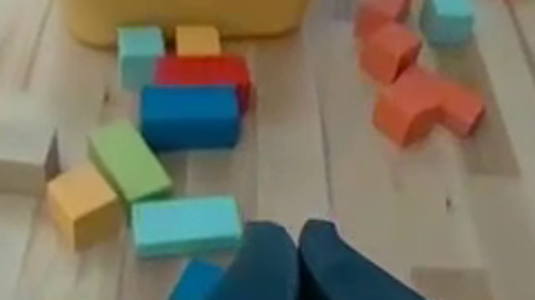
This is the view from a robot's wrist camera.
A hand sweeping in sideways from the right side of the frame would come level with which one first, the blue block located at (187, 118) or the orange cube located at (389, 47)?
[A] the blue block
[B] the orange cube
[B] the orange cube
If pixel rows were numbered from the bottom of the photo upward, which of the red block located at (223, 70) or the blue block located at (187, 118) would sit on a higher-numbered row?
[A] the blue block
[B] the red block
[B] the red block
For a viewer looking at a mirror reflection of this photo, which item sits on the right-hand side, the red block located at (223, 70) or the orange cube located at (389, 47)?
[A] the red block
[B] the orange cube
[A] the red block
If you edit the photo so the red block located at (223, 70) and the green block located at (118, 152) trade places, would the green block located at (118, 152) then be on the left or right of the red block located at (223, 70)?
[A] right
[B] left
[A] right
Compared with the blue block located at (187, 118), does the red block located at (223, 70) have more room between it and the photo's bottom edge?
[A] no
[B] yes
[B] yes
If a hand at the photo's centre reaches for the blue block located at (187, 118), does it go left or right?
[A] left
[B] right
[A] left
